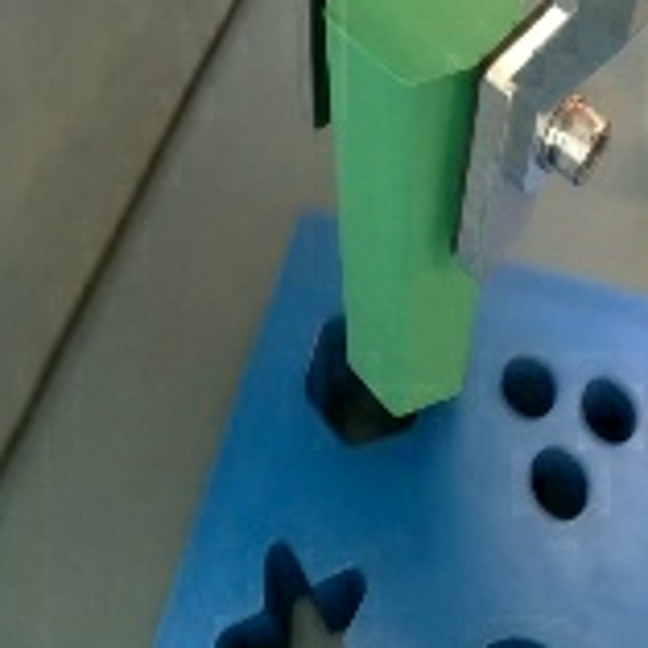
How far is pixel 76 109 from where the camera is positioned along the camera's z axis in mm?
308

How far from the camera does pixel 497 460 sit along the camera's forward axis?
20.9 centimetres

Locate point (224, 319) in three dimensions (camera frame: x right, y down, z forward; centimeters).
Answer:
(-4.5, -0.2, 30.4)

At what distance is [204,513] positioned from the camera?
21.6 centimetres

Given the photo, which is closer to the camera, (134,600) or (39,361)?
(134,600)

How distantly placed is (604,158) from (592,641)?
19.8cm

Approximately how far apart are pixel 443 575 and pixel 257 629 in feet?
0.199

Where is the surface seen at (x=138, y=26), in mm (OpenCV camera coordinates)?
(-96, -115, 335)

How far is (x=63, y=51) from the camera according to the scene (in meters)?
0.300

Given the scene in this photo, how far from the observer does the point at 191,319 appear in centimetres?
30.6

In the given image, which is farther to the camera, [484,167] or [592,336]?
[592,336]

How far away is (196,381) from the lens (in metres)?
0.292

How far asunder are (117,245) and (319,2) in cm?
21.6

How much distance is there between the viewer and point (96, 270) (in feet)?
1.063

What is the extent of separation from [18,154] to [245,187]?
0.104m

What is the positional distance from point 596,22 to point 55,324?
264mm

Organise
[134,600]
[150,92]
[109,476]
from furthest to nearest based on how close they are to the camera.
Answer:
1. [150,92]
2. [109,476]
3. [134,600]

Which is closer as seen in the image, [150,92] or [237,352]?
[237,352]

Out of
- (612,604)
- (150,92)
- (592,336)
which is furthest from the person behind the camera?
(150,92)

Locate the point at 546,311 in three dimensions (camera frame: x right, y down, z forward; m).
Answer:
(0.080, -0.003, 0.228)

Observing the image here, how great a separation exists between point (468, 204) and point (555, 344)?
0.341 feet

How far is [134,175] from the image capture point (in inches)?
13.36

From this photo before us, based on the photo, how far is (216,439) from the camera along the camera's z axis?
279 millimetres
